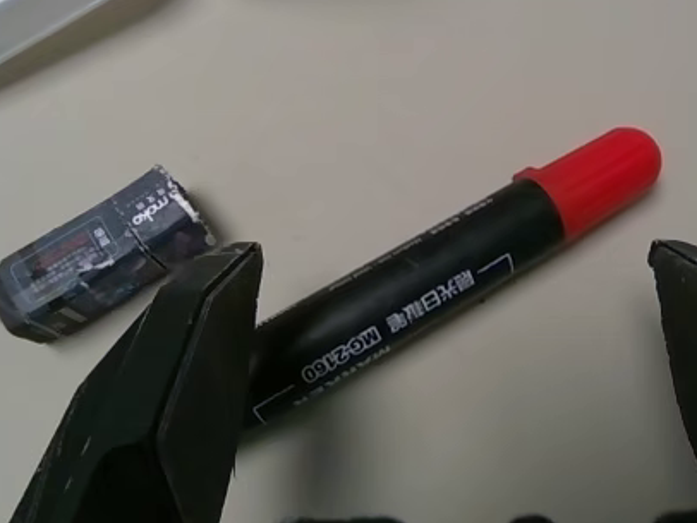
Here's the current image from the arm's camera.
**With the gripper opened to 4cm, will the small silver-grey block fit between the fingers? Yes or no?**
Yes

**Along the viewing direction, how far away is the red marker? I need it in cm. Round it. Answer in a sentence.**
The red marker sits about 14cm away.

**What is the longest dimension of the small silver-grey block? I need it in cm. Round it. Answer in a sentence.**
I'd put the small silver-grey block at 4cm.

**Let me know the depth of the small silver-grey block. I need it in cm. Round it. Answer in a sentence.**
That's 14cm.

